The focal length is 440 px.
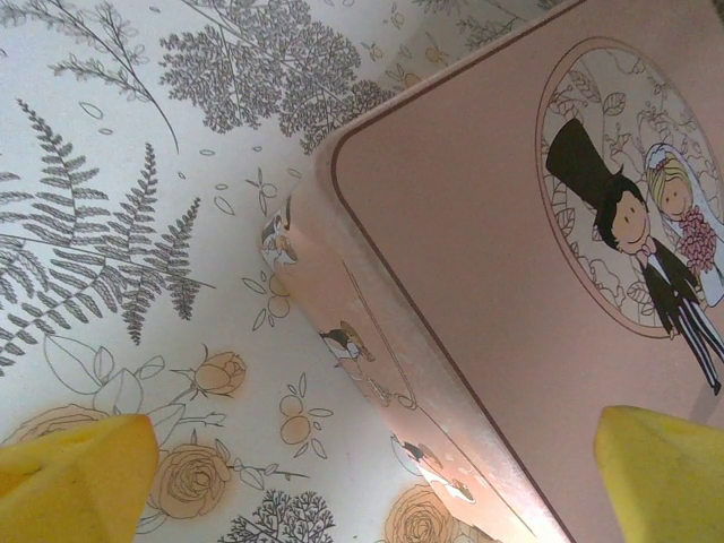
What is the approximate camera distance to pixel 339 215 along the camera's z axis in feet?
0.370

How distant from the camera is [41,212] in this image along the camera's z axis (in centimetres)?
15.7

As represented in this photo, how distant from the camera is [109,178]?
168mm

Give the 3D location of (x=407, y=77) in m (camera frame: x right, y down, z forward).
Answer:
(0.023, -0.106, 0.238)

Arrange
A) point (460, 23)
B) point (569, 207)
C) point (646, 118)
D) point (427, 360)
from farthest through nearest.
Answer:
point (460, 23) → point (646, 118) → point (569, 207) → point (427, 360)

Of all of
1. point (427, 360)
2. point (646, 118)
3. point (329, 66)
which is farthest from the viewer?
point (329, 66)

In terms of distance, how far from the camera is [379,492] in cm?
19.5

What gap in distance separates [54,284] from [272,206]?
86 mm

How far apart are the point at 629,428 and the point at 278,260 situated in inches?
5.04

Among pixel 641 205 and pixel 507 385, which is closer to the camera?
pixel 507 385

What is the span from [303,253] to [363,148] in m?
0.045

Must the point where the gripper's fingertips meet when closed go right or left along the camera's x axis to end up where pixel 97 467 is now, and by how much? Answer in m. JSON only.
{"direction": "left", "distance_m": 0.049}

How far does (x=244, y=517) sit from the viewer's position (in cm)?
17.0

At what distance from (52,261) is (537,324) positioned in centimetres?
16.7

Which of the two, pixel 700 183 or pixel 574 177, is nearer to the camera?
pixel 574 177

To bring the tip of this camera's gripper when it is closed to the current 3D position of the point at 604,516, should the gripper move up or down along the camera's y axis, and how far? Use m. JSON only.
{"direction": "down", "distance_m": 0.042}

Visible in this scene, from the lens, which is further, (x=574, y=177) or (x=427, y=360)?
(x=574, y=177)

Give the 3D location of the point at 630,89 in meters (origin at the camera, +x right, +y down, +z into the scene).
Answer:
(0.108, -0.074, 0.177)

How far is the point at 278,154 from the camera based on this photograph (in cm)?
19.9

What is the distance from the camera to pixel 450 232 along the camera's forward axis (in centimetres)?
12.7

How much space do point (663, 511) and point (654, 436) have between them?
0.012 metres

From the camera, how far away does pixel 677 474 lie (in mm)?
70

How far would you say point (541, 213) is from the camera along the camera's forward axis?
14.5 cm

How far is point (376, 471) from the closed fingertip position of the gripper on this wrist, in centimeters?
11.6

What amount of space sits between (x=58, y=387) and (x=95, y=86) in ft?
0.375

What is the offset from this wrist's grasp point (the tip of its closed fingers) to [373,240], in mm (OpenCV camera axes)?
(0, -43, 22)

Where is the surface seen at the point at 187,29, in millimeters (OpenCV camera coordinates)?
(-78, -106, 190)
